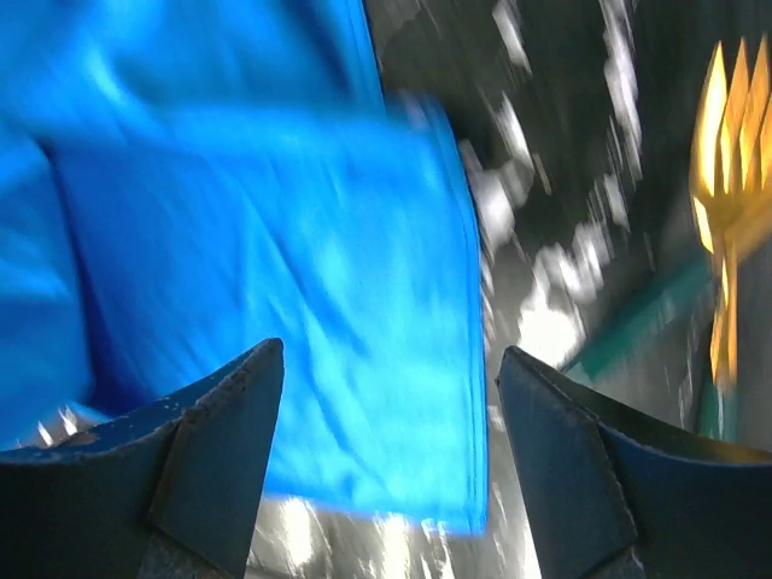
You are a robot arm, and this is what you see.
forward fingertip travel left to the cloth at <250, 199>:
4.0 inches
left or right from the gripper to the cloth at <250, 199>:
Left
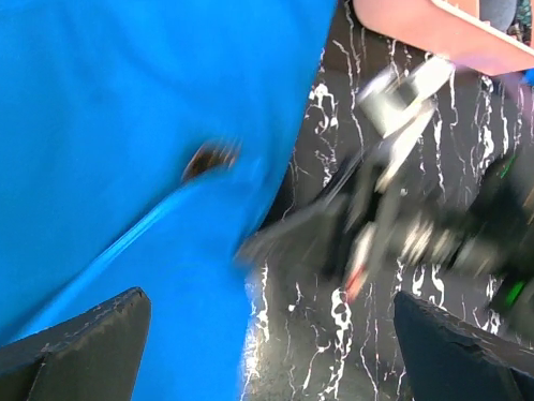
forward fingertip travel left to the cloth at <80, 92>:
6.0 inches
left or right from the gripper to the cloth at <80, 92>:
Left
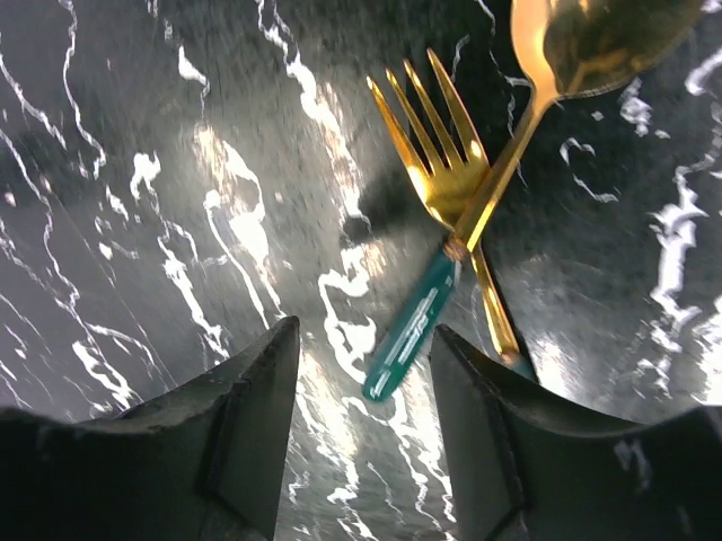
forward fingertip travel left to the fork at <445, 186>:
1.2 inches
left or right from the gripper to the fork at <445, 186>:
Right
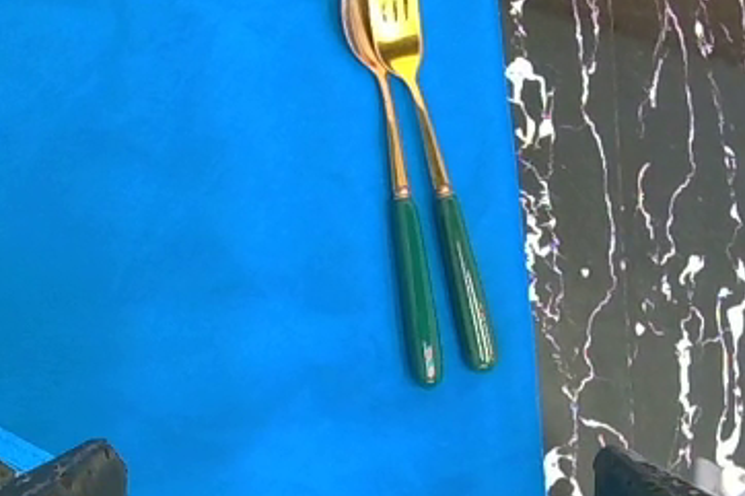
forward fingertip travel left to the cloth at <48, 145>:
6.1 inches
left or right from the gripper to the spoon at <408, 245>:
Right
